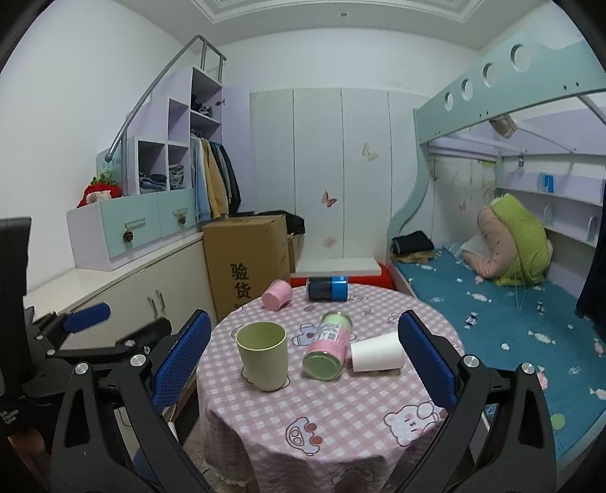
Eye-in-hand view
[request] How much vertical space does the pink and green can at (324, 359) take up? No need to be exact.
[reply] It's 69 mm tall.
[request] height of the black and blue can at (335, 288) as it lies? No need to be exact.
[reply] Its top is 67 mm up.
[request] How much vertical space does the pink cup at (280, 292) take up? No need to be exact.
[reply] It's 63 mm tall.
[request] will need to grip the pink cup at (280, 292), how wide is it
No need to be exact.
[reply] 61 mm
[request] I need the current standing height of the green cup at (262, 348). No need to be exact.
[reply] Its top is 105 mm up.
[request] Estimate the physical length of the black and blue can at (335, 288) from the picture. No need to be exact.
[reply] 110 mm or so.
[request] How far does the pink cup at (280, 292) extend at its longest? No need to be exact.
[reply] It comes to about 91 mm.
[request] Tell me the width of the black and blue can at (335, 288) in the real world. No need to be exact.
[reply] Approximately 66 mm.
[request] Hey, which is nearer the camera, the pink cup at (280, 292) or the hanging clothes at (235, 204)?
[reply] Going with the pink cup.
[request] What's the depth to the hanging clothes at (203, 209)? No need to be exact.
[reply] It's 1384 mm away.
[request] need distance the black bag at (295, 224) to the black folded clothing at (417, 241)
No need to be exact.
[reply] It comes to 954 mm.
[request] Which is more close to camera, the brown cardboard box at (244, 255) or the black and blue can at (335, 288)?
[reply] Should be the black and blue can.
